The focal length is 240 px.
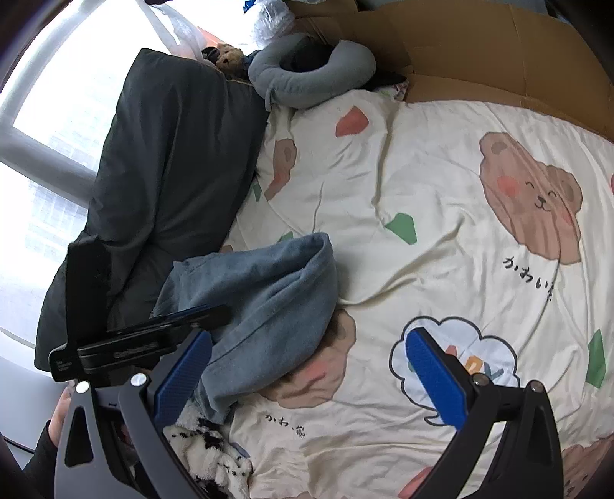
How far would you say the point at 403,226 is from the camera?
331mm

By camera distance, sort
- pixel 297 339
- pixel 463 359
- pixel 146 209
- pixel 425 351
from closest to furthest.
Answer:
pixel 425 351
pixel 463 359
pixel 297 339
pixel 146 209

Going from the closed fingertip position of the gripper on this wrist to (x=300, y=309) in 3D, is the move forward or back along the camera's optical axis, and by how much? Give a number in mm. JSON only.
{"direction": "forward", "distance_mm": 208}

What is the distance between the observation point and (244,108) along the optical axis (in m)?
0.474

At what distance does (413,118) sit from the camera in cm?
36.8

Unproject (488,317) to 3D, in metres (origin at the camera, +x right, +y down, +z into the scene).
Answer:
(0.220, 0.071, 0.221)

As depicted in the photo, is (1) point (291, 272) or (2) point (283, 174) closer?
(1) point (291, 272)

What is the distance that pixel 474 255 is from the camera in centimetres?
25.6

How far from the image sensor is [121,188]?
1.346 feet

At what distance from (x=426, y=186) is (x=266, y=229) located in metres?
0.329

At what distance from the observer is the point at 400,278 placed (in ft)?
1.019

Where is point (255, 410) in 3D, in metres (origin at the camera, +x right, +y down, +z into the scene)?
(-0.101, 0.283, 0.370)

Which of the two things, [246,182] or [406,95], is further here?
[246,182]

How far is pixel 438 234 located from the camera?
294 millimetres

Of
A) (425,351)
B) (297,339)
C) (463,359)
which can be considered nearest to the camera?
(425,351)

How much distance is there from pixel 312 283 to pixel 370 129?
31.2cm

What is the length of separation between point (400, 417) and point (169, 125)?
2.296ft

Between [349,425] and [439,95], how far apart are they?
656 millimetres

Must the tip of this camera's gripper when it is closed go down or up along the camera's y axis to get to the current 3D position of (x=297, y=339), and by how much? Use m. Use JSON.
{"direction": "down", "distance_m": 0.081}

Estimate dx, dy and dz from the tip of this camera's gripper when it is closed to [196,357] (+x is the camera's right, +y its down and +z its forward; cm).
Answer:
(-5.3, 0.9, -3.7)

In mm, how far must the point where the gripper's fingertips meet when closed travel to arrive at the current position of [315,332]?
217

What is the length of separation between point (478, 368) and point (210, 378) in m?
0.418

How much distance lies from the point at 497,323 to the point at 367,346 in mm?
182

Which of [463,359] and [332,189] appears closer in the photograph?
[463,359]

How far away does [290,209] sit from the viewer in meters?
0.470

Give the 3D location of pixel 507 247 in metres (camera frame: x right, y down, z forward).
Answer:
(0.260, -0.016, 0.228)

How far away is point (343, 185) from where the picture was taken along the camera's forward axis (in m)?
0.408
